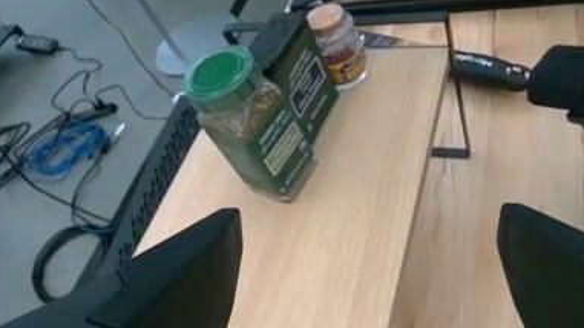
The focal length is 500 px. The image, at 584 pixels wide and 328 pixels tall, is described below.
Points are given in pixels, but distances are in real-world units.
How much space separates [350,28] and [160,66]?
193.8 centimetres

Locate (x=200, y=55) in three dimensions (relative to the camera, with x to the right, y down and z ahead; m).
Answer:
(-0.385, -0.460, 2.124)

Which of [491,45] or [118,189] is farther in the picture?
[118,189]

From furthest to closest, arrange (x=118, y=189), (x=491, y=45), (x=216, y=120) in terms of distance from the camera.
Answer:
(x=118, y=189) → (x=491, y=45) → (x=216, y=120)

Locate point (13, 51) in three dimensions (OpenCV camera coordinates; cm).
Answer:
(-151.8, -62.0, 280.1)

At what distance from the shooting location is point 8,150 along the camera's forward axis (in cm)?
221.8

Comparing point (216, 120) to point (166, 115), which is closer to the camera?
point (216, 120)

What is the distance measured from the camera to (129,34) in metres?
2.484

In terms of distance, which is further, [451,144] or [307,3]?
[307,3]

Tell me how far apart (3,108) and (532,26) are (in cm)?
252.0

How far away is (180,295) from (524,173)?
456 millimetres

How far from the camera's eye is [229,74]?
28.8 cm

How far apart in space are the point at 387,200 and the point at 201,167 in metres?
0.158

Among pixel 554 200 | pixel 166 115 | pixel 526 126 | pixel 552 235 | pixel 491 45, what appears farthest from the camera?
pixel 166 115

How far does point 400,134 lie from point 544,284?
27.6 centimetres

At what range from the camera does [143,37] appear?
241.7 centimetres

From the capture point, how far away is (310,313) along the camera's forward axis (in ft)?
0.980

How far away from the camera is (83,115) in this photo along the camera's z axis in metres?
2.171

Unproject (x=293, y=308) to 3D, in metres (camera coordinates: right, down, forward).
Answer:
(0.002, 0.087, 0.304)

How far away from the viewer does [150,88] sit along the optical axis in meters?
2.140

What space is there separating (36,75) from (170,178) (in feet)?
6.615

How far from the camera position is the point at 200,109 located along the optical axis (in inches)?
11.65

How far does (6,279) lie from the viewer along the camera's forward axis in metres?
1.757
